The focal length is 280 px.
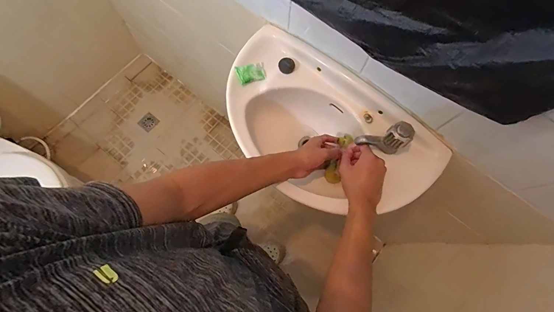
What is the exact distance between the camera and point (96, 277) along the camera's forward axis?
20.7cm

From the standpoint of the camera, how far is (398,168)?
2.011 ft

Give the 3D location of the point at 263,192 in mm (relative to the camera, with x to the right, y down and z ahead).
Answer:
(-76, 211, 1655)

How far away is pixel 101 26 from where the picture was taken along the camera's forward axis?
154.4 centimetres

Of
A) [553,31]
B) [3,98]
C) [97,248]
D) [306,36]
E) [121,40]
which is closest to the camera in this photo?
[97,248]

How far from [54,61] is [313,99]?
1.543m

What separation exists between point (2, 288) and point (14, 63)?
5.697ft

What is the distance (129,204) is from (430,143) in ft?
1.897

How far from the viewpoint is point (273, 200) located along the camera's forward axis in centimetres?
163.4

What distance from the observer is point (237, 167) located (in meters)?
0.480

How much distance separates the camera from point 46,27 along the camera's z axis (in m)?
1.359

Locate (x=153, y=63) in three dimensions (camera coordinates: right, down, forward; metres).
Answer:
(-0.783, -0.581, 1.800)

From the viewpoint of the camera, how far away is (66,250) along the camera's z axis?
208 mm

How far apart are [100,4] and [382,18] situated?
1.605m

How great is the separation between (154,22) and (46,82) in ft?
2.214

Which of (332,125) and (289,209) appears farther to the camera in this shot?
(289,209)

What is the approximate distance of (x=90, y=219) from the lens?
0.254 metres

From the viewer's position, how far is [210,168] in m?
0.443

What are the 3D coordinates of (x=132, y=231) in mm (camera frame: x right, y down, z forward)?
(-149, 78, 293)

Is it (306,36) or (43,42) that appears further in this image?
(43,42)

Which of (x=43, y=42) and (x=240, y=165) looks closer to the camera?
(x=240, y=165)

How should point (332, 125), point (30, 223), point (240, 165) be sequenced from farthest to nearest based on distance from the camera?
point (332, 125) > point (240, 165) > point (30, 223)

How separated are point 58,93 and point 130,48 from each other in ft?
1.577
